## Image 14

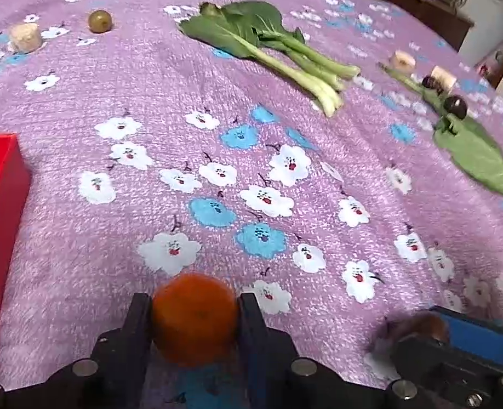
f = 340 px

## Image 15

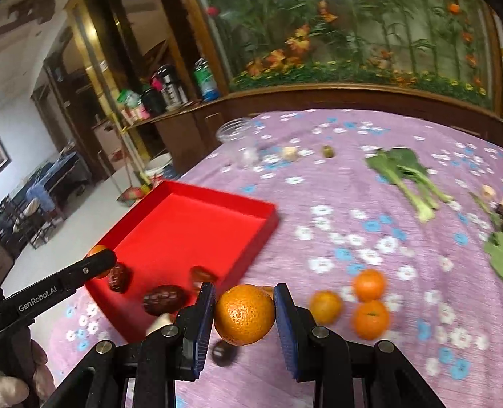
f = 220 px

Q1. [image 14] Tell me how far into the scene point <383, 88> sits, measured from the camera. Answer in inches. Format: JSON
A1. {"value_in": 11.9}

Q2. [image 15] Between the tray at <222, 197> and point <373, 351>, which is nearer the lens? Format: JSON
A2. {"value": "point <373, 351>"}

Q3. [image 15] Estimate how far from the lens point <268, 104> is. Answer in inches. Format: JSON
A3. {"value_in": 51.2}

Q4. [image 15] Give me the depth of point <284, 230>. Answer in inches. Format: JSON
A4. {"value_in": 11.4}

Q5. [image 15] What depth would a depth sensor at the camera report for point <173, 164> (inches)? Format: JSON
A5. {"value_in": 70.3}

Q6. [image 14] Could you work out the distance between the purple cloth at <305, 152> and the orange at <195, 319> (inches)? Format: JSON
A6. {"value_in": 4.8}

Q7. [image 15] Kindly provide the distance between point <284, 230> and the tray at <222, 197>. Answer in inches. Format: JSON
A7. {"value_in": 4.1}

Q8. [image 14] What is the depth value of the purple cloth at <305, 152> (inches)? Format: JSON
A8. {"value_in": 7.6}

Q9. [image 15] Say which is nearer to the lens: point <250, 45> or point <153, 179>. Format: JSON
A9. {"value": "point <250, 45>"}

